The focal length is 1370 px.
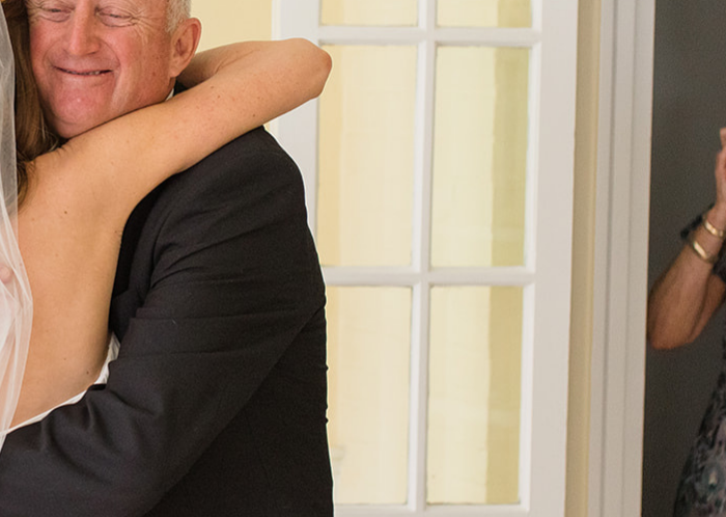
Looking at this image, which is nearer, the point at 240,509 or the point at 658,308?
the point at 240,509

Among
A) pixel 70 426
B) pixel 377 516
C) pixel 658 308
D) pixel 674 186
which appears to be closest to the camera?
pixel 70 426

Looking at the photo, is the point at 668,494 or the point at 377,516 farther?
the point at 668,494

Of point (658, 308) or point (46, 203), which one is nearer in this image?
point (46, 203)

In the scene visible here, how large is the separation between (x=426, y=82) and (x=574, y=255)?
1.56ft

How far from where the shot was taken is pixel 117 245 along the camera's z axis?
148 centimetres

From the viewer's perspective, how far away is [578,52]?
9.03 ft

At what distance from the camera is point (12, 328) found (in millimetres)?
1384

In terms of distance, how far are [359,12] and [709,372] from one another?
6.45ft

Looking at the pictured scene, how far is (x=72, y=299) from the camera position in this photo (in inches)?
57.5

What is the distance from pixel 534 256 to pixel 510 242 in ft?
0.22

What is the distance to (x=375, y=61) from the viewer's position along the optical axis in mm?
2632

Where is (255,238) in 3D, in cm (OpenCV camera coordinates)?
(-12, -2, 148)

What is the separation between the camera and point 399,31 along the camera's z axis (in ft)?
8.61

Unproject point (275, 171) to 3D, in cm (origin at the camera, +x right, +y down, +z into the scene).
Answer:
(-10, -10, 153)

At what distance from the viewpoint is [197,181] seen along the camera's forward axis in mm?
1477

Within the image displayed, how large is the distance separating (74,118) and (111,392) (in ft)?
1.12

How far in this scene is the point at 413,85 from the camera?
2651 millimetres

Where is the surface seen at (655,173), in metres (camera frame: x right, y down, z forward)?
(0.84, -0.24, 4.00)

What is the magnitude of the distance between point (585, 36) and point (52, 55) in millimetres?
1478

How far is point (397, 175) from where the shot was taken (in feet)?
8.71

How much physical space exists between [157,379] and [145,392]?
0.06 ft

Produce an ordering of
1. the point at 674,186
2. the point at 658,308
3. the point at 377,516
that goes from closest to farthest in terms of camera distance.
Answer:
the point at 377,516, the point at 658,308, the point at 674,186
